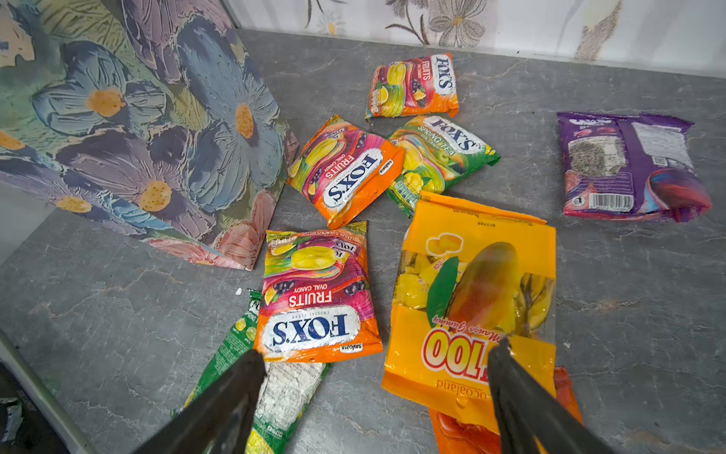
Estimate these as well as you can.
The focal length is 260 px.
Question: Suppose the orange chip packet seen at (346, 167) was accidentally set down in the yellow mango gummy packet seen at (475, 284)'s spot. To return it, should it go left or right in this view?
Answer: Left

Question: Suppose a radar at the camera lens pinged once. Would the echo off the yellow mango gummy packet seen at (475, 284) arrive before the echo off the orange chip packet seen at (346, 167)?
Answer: Yes

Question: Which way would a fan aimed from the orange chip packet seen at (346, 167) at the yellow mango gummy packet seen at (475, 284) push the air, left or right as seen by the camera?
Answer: Right

